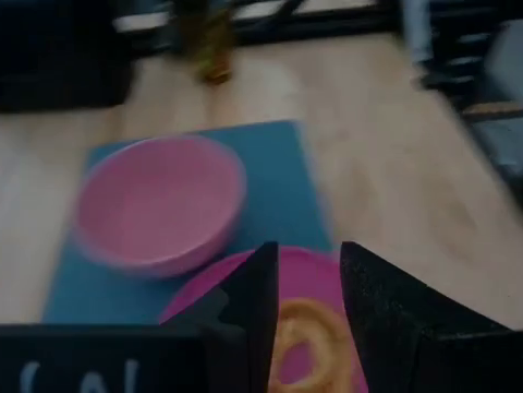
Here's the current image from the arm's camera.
The depth of the toast at (308, 338) is 27.9 centimeters.
